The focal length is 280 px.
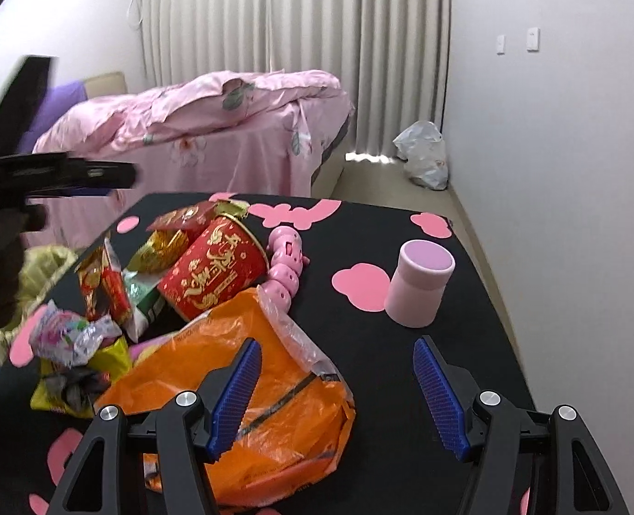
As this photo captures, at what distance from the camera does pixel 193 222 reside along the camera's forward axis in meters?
0.246

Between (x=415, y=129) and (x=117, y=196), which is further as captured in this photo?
(x=415, y=129)

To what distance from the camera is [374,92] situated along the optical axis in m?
1.897

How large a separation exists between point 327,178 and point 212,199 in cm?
104.2

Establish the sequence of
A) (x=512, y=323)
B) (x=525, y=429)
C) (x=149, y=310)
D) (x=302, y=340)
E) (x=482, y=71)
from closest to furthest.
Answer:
1. (x=525, y=429)
2. (x=302, y=340)
3. (x=149, y=310)
4. (x=512, y=323)
5. (x=482, y=71)

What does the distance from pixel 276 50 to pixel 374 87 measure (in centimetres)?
84.5

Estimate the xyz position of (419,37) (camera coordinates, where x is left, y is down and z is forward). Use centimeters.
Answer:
(-71.6, -166.5, 155.6)

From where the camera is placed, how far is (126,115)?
605 millimetres

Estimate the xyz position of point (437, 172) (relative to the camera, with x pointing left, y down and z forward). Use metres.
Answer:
(-0.749, -0.547, 1.634)

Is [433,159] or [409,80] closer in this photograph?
[433,159]

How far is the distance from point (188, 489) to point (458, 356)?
9.33 inches

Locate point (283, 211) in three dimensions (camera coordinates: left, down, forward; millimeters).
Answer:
(49, -67, 409)

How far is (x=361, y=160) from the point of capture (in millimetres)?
2144

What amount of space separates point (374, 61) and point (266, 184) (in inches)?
72.41

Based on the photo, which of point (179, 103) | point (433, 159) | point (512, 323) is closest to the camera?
point (179, 103)

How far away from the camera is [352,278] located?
0.983ft

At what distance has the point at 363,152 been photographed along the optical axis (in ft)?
7.266

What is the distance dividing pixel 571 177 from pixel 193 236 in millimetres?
817

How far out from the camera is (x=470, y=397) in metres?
0.070

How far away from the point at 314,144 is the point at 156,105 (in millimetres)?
467

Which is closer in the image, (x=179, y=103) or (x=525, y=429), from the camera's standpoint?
(x=525, y=429)

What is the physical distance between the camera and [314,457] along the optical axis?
0.423 feet

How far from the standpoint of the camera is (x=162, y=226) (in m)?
0.249
